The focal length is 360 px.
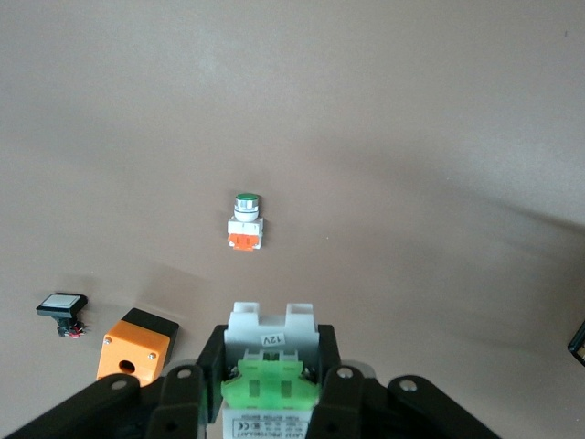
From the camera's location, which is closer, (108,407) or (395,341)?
(108,407)

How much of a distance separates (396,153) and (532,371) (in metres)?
0.346

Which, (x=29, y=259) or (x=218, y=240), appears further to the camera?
(x=29, y=259)

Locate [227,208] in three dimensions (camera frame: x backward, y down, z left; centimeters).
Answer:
(-43.2, -1.9, 8.3)

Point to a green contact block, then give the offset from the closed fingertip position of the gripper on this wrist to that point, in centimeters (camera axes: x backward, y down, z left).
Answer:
[270,366], offset (3.0, -0.8, -0.1)

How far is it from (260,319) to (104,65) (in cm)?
38.6

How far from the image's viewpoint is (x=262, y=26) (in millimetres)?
369

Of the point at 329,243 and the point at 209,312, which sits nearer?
the point at 329,243

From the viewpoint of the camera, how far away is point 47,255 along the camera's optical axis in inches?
18.67

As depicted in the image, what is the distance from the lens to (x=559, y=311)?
0.435 metres

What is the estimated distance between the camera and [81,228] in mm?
458

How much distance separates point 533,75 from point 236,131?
1.046ft

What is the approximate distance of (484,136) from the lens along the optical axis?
38.3cm

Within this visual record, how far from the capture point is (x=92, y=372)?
1.735ft

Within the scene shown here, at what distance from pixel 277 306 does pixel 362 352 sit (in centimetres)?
13.1

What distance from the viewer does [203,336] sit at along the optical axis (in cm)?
49.1

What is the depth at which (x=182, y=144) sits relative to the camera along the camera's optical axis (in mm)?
414

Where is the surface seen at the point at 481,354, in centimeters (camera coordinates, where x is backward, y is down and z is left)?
(-46.2, 17.2, -24.4)
